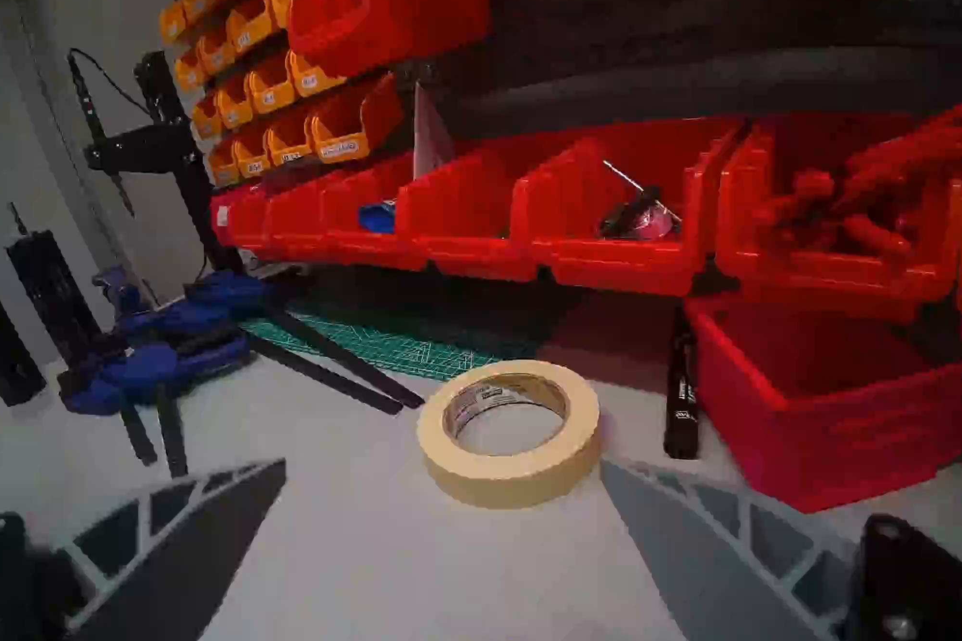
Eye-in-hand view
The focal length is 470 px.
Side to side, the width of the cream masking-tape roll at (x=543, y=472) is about 11 centimetres.
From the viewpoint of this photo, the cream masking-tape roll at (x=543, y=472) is 25 centimetres away.
